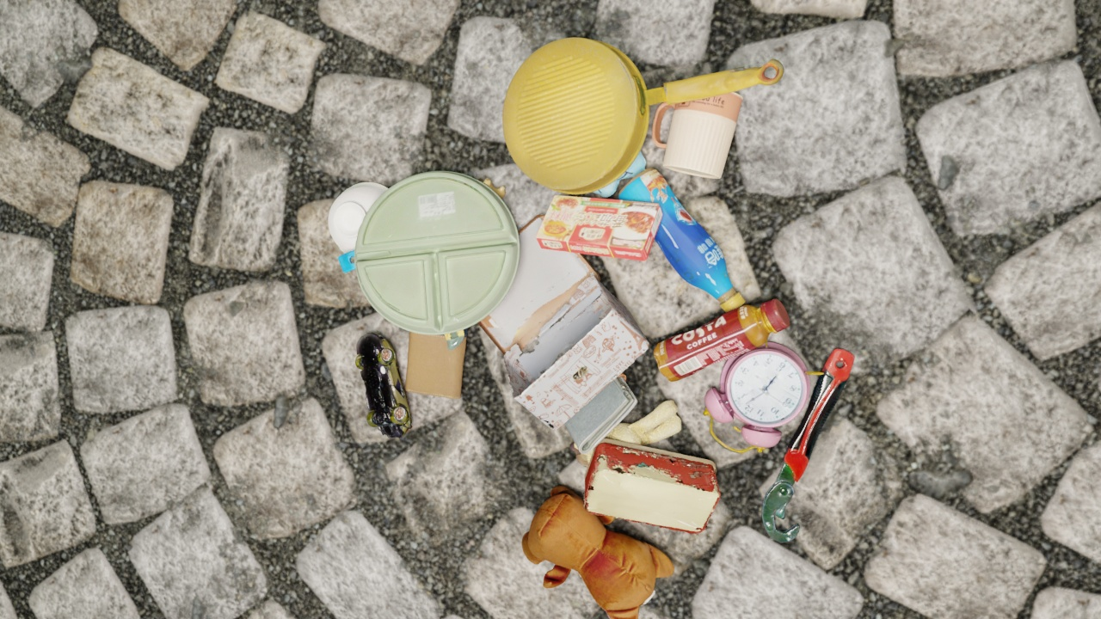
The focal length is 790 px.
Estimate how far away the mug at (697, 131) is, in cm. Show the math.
Endpoints: (652, 135), (734, 135)
Actual size ≈ 10.8 cm
Size in the image = 734 - 652 = 82 px
Depth = focal length × actual size / size in the image = 790 × 10.8 / 82 = 104.0 cm
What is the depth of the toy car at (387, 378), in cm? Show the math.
Endpoints: (371, 332), (393, 438)
Actual size ≈ 15.7 cm
Size in the image = √((393 - 371)² + (438 - 332)²) = 108 px
Depth = focal length × actual size / size in the image = 790 × 15.7 / 108 = 114.8 cm
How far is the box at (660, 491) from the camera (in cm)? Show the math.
Endpoints: (587, 472), (718, 500)
Actual size ≈ 17.6 cm
Size in the image = √((718 - 587)² + (500 - 472)²) = 134 px
Depth = focal length × actual size / size in the image = 790 × 17.6 / 134 = 103.8 cm
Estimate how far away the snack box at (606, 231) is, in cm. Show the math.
Endpoints: (542, 219), (657, 232)
Actual size ≈ 15.0 cm
Size in the image = √((657 - 542)² + (232 - 219)²) = 116 px
Depth = focal length × actual size / size in the image = 790 × 15.0 / 116 = 102.2 cm
